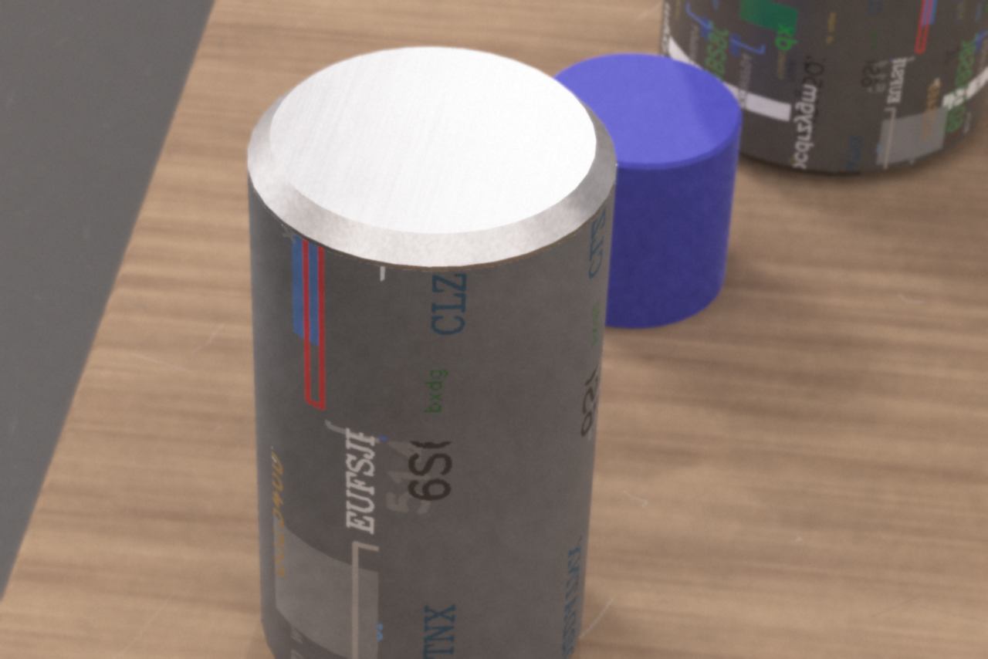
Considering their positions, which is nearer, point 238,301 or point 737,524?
point 737,524

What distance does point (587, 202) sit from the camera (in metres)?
0.46

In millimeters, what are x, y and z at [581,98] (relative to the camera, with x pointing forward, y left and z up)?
(613, -20, 54)

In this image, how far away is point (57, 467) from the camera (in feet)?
1.90

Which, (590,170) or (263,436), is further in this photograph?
(263,436)

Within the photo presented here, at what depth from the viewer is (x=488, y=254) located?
0.45 m

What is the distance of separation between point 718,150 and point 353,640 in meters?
0.16

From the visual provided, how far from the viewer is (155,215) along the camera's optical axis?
652mm

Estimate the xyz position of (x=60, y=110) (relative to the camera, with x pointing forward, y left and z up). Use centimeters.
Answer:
(190.0, 31.3, 15.8)

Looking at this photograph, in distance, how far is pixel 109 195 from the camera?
1821 mm

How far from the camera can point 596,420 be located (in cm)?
50.1

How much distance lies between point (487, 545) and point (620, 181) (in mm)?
133

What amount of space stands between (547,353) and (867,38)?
0.21 m

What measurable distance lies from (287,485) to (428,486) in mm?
31

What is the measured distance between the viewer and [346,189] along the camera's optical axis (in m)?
0.46

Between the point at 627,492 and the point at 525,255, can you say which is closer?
the point at 525,255

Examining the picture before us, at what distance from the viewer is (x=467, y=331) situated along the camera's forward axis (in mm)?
455

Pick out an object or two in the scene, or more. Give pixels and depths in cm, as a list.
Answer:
- can (427, 356): 45.7 cm
